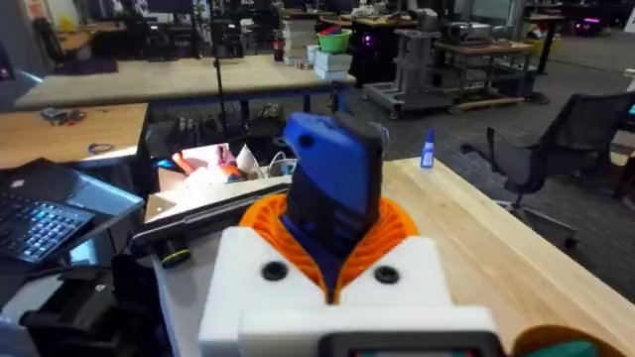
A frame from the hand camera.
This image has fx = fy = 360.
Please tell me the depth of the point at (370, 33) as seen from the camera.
It's roughly 440.2 cm from the lens.
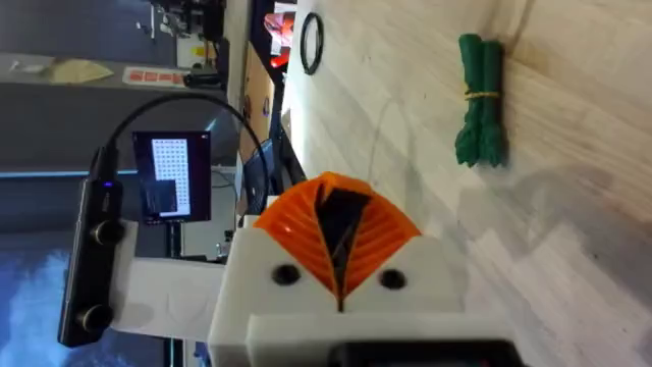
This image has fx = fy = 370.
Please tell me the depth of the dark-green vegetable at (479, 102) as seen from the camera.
It's roughly 28.1 cm from the lens.
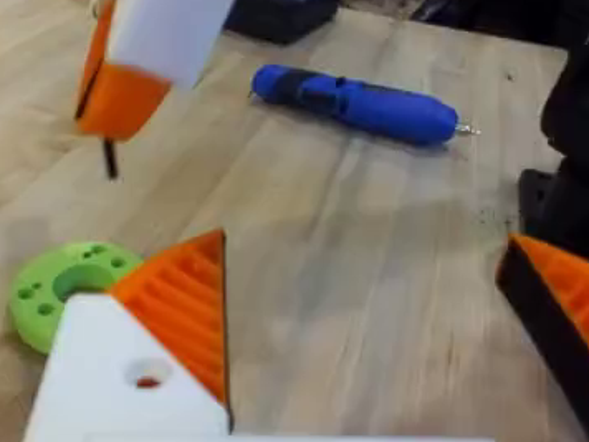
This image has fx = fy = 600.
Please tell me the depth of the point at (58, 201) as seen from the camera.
It's roughly 45.5 cm from the lens.
